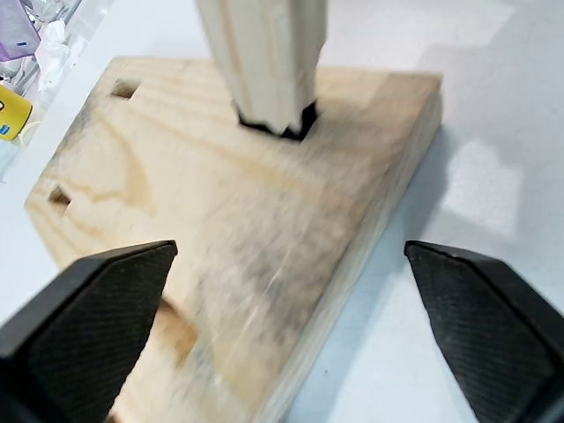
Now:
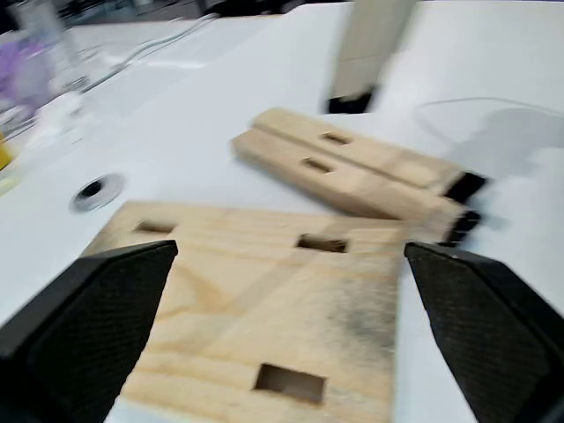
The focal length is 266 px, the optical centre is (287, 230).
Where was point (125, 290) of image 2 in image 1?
on the gripper
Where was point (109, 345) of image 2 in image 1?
on the gripper
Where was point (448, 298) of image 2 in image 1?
on the gripper
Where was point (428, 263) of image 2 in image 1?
on the gripper
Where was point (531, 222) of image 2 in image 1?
out of view
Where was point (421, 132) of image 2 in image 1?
out of view
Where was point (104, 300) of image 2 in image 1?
on the gripper
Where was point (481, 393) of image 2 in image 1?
on the gripper
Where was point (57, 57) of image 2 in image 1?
out of view
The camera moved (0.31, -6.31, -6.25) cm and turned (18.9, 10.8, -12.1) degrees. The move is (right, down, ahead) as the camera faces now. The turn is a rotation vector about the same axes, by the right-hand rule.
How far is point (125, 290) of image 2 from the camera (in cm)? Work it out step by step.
Same point in image 1: it moves with the camera, so can't triangulate
Depth by eye ~ 6.9 cm
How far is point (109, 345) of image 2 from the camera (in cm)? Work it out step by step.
Same point in image 1: it moves with the camera, so can't triangulate
Depth by eye ~ 6.3 cm
